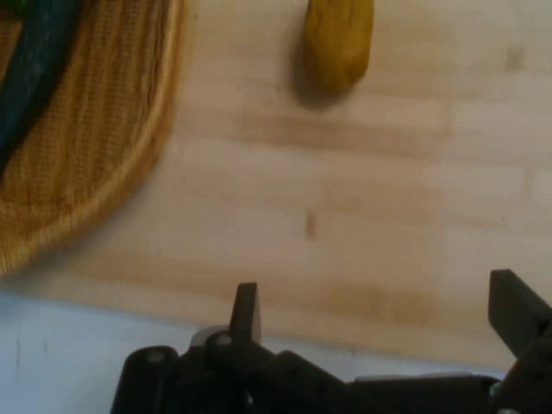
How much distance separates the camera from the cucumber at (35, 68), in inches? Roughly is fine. 16
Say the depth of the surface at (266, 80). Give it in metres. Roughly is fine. 0.43
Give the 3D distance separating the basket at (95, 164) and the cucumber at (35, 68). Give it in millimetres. 84
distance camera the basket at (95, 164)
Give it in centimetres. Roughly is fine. 42
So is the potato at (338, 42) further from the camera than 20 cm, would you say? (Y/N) Y
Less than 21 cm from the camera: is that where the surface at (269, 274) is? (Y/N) N
